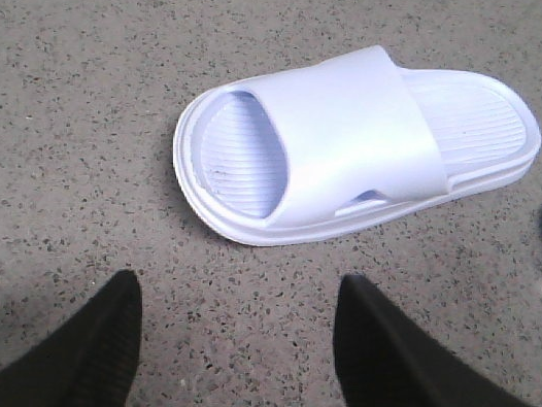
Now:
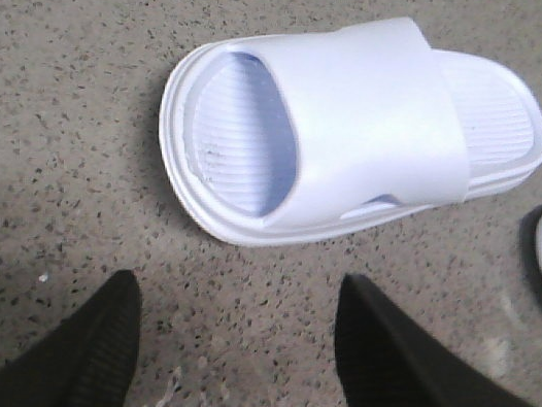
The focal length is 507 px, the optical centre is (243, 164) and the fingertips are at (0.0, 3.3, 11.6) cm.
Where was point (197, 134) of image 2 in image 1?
[205, 158]
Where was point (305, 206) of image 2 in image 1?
[299, 205]
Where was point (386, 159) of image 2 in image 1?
[364, 160]
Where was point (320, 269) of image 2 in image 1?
[330, 264]
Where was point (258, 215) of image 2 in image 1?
[262, 218]
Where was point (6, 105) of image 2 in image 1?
[57, 153]
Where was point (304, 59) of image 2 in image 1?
[287, 89]
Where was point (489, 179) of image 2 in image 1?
[481, 174]
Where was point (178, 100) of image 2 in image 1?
[186, 132]
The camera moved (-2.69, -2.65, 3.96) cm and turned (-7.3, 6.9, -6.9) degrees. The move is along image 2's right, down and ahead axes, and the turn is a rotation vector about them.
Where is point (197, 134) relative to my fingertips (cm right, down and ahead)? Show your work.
In image 1: (205, 158)
Lens distortion: small
With the camera's turn undone = (205, 158) rotated by (7.3, -6.9, 6.9) degrees = (147, 84)
Disparity in x = 147 - 197 = -50 px
Pixels from centre = 147 - 243 = -96 px
Depth = (focal length * move right - pixels from centre * move ahead) / disparity = (507 * (-2.69) - (-96) * 3.96) / (-50) = (-1363.83 - (-380.16)) / (-50) = -983.67 / (-50) = 19.7 cm
Right of the camera = (x - centre x) * depth / focal length = (197 - 243) * 19.7 / 507 = -1.8 cm
Down from the camera = (y - centre y) * depth / focal length = (134 - 164) * 19.7 / 507 = -1.2 cm
From the fingertips = (right, down, depth) - fingertips = (-1.8, -1.2, 19.7) - (0.0, 3.3, 11.6) = (-1.8, -4.5, 8.1) cm
If I closed now, would that point be between the fingertips? no
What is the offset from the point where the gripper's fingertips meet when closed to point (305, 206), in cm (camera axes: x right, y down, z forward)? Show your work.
In image 1: (299, 205)
Lens distortion: small
With the camera's turn undone = (299, 205) rotated by (7.3, -6.9, 6.9) degrees = (236, 143)
Disparity in x = 236 - 305 = -69 px
Pixels from centre = 236 - 243 = -7 px
Depth = (focal length * move right - pixels from centre * move ahead) / disparity = (507 * (-2.69) - (-7) * 3.96) / (-69) = (-1363.83 - (-27.72)) / (-69) = -1336.11 / (-69) = 19.4 cm
Right of the camera = (x - centre x) * depth / focal length = (305 - 243) * 19.4 / 507 = 2.4 cm
Down from the camera = (y - centre y) * depth / focal length = (206 - 164) * 19.4 / 507 = 1.6 cm
From the fingertips = (right, down, depth) - fingertips = (2.4, 1.6, 19.4) - (0.0, 3.3, 11.6) = (2.4, -1.7, 7.8) cm
If I closed now, would that point be between the fingertips? no
